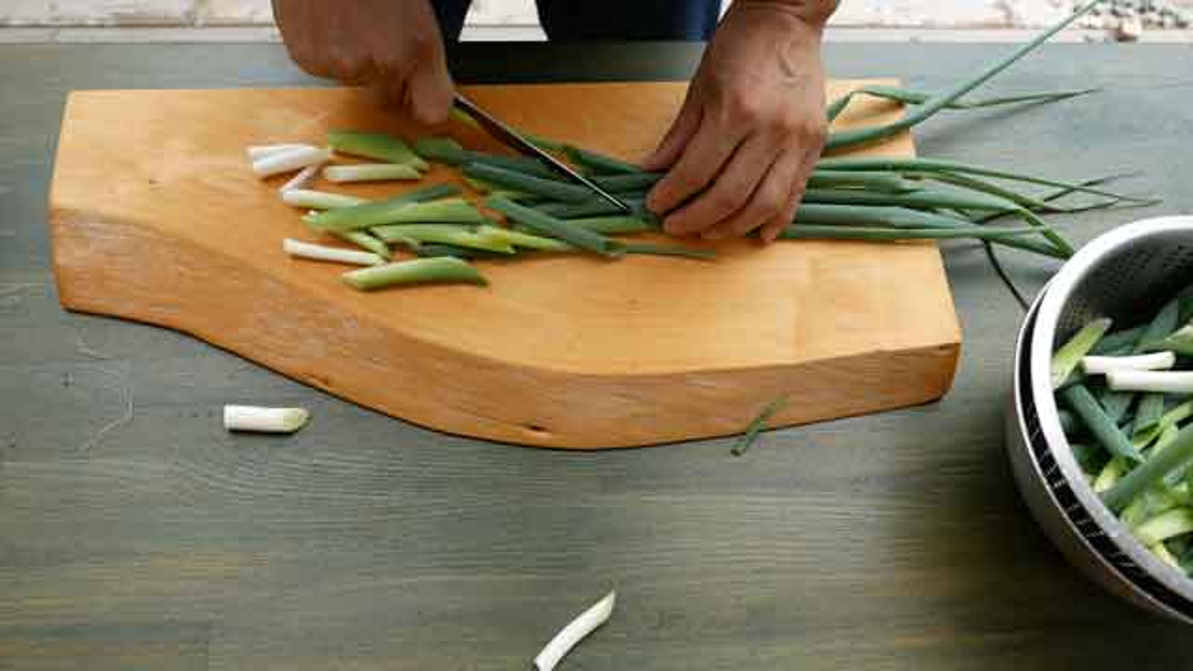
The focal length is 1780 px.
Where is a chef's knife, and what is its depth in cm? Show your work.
Location: (532, 150)
Edge pixels: (455, 101), (632, 213)
Size in the image = sqrt((632 - 455)**2 + (213 - 101)**2) = 209 px
Actual size ~ 13.6 cm
Distance = focal length * actual size / size in the image = 1780 * 13.6 / 209 = 115.8 cm
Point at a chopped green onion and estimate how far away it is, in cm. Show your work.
Location: (414, 274)
Edge pixels: (343, 278), (483, 276)
Size in the image = sqrt((483 - 343)**2 + (278 - 276)**2) = 140 px
Actual size ~ 8.6 cm
Distance = focal length * actual size / size in the image = 1780 * 8.6 / 140 = 109.3 cm
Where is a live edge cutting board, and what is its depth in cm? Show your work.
Location: (498, 336)
Edge pixels: (51, 202), (953, 366)
Size in the image = sqrt((953 - 51)**2 + (366 - 202)**2) = 917 px
Actual size ~ 56.8 cm
Distance = focal length * actual size / size in the image = 1780 * 56.8 / 917 = 110.3 cm
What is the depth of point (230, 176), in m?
1.145
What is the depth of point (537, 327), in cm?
108.6
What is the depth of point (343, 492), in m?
1.046
